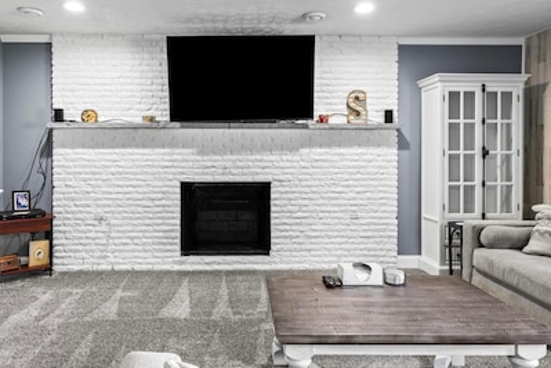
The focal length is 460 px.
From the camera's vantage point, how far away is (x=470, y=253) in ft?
12.6

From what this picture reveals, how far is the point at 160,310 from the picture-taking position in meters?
3.51

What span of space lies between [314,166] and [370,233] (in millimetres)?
917

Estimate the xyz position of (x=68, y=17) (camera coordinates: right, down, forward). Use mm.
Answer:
(-1845, -1482, 3904)

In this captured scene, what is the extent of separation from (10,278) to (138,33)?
2676 mm

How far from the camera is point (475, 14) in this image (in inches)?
157

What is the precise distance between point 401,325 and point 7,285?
3642mm

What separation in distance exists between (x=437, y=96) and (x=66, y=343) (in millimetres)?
3827

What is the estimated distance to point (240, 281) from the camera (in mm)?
4336

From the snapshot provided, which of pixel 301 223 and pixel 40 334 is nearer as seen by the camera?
pixel 40 334

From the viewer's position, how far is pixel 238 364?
8.54 ft

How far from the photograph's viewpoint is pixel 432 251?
15.6ft

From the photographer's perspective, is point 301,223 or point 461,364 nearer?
point 461,364

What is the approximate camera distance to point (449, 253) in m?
4.44

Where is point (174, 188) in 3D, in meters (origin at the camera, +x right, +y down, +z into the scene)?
(-1.06, 0.04, 4.75)

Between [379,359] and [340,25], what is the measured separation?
2956 millimetres

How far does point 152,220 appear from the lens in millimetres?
4744

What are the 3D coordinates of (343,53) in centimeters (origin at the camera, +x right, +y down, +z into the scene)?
(71, -138, 475)

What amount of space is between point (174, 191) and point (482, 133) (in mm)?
3160

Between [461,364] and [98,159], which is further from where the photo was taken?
[98,159]

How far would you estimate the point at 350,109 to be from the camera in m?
4.78
